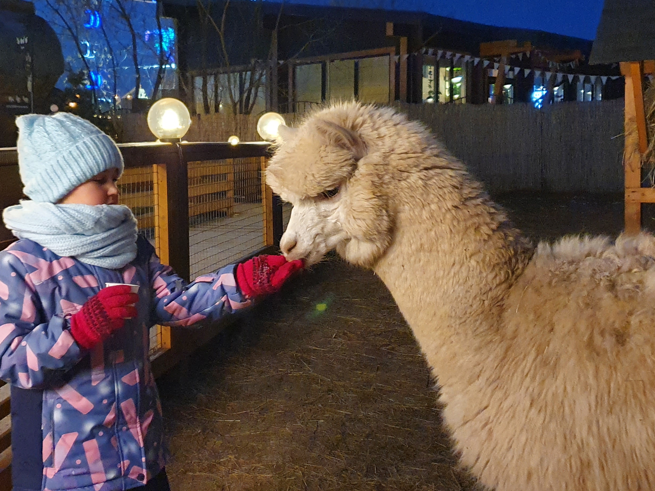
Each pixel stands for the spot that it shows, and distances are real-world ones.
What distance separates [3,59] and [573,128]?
17.3 m

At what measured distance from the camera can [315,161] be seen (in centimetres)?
215

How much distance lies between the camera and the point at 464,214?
217 centimetres

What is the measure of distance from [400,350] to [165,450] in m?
3.61

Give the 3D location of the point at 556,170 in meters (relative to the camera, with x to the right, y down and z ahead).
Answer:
(5.69, -1.89, 16.25)

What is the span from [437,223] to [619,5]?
4.95 m

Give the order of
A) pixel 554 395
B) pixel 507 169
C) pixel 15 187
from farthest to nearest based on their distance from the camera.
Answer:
pixel 507 169 > pixel 15 187 > pixel 554 395

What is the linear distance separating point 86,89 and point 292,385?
14.7 meters

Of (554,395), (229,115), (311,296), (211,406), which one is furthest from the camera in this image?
(229,115)

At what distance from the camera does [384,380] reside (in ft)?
15.5

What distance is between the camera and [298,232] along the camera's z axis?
2.22 meters

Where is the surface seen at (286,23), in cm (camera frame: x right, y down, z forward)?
(-146, -791, 2192)

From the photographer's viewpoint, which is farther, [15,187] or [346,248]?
[15,187]

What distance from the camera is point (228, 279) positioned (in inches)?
79.2

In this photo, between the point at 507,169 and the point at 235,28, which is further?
the point at 235,28

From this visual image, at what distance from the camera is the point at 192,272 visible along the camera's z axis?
20.2 feet

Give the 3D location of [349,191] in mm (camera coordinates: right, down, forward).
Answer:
(74, -189, 2178)

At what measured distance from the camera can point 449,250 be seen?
217 centimetres

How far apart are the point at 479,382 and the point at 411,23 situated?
19.2m

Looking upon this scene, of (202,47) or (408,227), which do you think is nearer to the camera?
(408,227)

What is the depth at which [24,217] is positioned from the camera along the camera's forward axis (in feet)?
5.73

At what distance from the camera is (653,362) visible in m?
1.91

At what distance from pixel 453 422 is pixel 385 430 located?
6.07 ft
